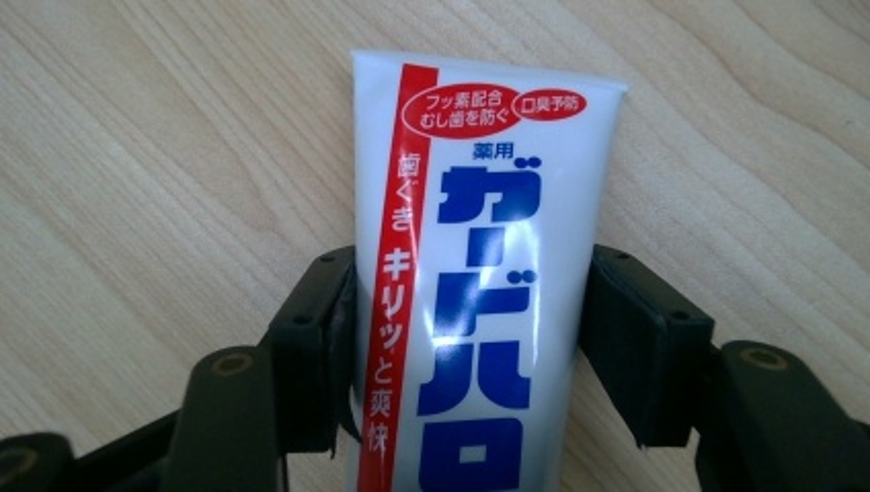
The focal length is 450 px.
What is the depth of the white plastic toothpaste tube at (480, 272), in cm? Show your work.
Physical span ≈ 4.2 cm
Endpoints: (358, 271), (585, 273)
Apparent span = √((585 − 358)² + (273 − 271)²) = 227 px
Distance = focal length × physical span ÷ apparent span = 450 × 4.2 ÷ 227 = 8.3 cm
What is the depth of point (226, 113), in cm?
10.9
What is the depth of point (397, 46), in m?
0.11
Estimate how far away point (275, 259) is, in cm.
10.9
